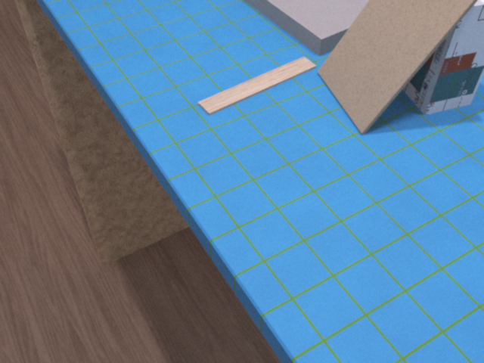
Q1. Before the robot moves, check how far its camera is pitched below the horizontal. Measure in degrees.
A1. 48 degrees

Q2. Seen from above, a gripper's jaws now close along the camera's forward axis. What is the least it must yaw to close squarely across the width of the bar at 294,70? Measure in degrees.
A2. 36 degrees

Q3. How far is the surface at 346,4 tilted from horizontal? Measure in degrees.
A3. 0 degrees

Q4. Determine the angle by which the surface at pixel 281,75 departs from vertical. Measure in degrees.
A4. 90 degrees

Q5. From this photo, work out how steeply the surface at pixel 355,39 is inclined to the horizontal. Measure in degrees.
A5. 59 degrees

